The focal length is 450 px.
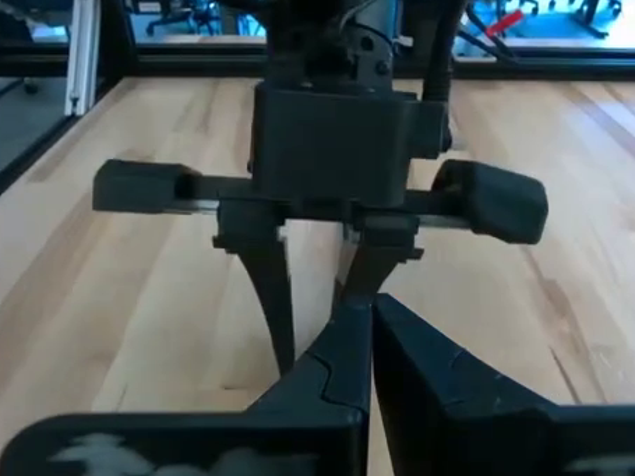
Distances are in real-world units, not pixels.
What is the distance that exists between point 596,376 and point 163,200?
0.216m

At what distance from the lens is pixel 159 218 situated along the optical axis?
1.059 feet

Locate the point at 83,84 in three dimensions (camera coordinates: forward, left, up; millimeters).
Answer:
(471, 239, 157)

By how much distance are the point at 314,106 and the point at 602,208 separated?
0.942 feet

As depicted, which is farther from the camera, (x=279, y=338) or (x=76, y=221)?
(x=76, y=221)

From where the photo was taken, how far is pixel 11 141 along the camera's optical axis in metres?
2.137

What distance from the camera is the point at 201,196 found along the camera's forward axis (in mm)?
193

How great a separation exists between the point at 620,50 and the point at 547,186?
371mm

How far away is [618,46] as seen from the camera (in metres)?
0.587

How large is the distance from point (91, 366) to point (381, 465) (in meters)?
0.146

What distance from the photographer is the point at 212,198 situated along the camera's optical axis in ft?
0.630

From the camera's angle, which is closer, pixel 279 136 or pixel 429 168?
pixel 279 136

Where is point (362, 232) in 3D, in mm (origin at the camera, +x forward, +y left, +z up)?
(195, -19, 2)

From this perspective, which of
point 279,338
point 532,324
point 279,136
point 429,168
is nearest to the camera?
point 279,136

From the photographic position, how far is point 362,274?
19.6 cm

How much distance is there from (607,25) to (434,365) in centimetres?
423.9

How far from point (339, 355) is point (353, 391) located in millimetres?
11

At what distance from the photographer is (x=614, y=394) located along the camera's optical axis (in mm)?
207

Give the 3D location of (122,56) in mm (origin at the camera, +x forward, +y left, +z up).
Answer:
(529, 224, 208)

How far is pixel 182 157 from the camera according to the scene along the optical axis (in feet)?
1.288

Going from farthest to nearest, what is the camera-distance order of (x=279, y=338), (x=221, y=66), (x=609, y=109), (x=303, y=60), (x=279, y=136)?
(x=221, y=66) → (x=609, y=109) → (x=279, y=338) → (x=303, y=60) → (x=279, y=136)

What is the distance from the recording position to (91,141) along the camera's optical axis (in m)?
0.418

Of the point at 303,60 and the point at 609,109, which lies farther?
the point at 609,109
